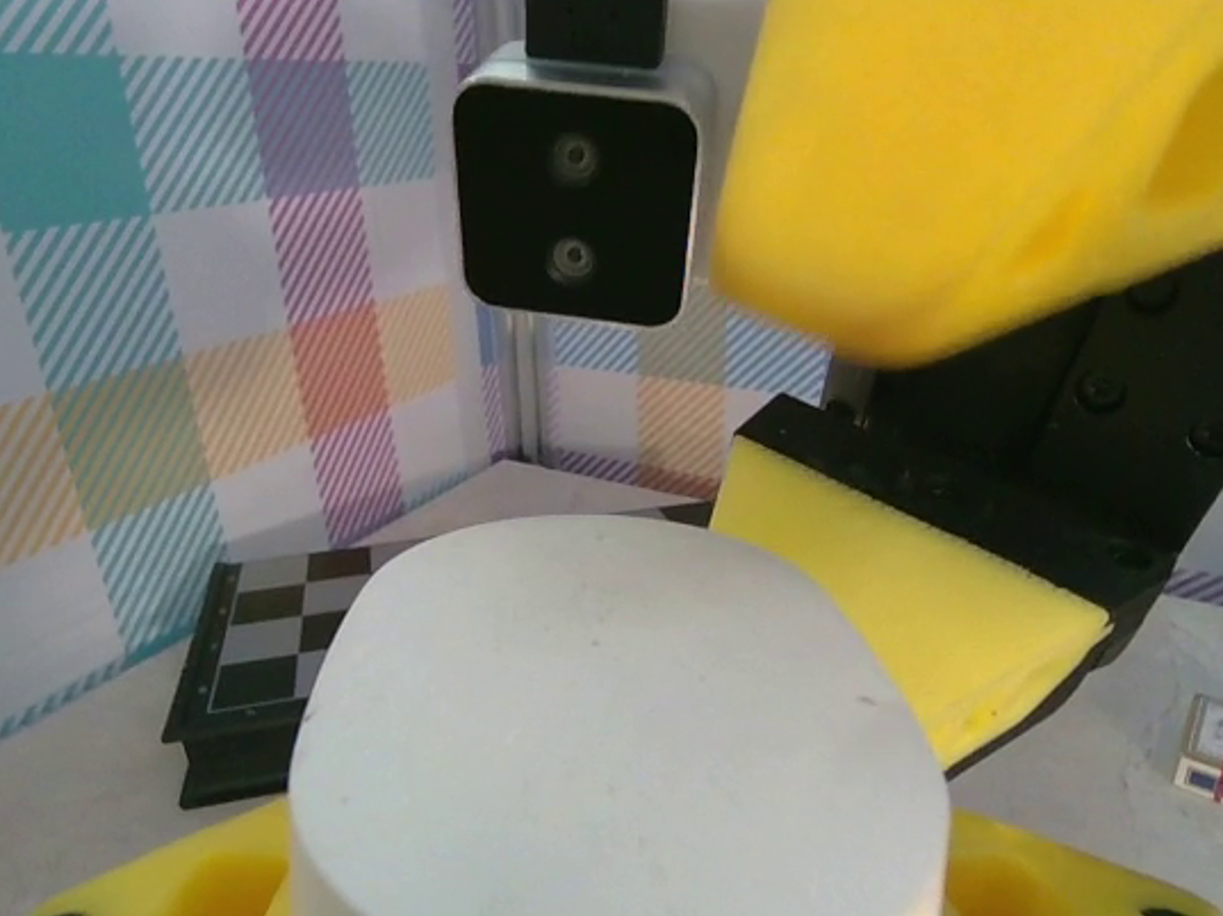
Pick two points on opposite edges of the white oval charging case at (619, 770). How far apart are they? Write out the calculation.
Actual span ≈ 4.3 cm
Opposite edges: (292, 770), (941, 770)
Span in pixels = 941 − 292 = 649 px
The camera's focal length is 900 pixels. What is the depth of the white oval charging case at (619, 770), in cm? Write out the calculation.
Distance from the camera = focal length × actual span / span in pixels = 900 × 4.3 / 649 = 6.0 cm
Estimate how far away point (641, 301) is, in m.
0.159
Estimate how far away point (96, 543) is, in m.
0.541
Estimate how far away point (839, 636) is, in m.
0.071
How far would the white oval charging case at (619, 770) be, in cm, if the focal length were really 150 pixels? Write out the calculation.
Distance from the camera = focal length × actual span / span in pixels = 150 × 4.3 / 649 = 1.0 cm
